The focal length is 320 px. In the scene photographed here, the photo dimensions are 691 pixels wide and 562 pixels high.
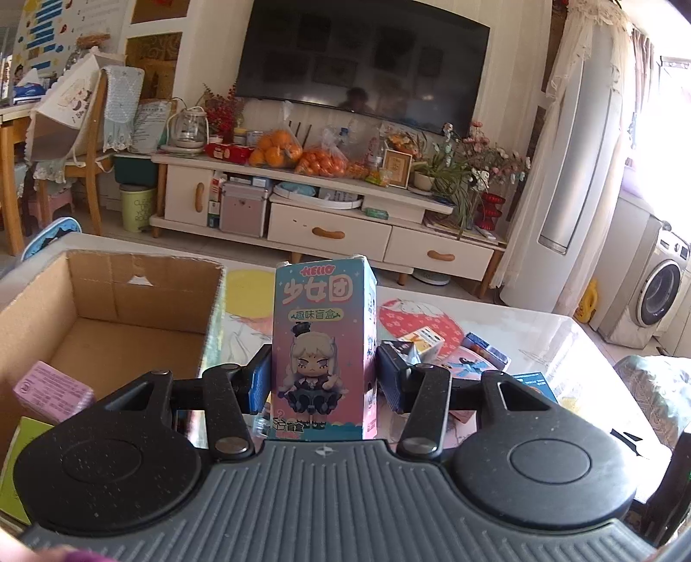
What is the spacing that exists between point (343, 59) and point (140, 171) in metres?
1.100

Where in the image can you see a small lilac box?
(54,391)

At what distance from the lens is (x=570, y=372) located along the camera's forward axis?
0.400 meters

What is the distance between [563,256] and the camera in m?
1.190

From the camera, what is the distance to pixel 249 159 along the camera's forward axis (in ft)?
4.034

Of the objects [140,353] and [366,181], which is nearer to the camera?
[140,353]

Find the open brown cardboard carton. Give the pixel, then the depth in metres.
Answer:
[108, 303], 0.312 metres

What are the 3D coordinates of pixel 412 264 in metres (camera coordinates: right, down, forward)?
(0.377, -0.039, 1.401)

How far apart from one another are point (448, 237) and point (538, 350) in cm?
95.8

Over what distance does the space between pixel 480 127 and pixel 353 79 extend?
66.6 cm

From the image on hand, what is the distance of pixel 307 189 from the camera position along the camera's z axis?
1.384 m

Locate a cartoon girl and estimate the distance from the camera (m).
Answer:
(325, 346), 0.114 m

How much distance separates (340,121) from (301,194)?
1.416 feet

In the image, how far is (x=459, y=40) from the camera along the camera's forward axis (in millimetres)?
1140

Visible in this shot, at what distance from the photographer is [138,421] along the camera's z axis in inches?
2.42

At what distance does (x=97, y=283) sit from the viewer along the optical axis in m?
0.301

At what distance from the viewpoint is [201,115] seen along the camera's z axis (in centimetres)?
126.3

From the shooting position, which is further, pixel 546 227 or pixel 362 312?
pixel 546 227

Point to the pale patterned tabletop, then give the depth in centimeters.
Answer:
[540,333], 49.0 centimeters

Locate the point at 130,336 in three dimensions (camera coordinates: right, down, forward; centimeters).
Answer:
(-22.7, 7.3, 31.3)
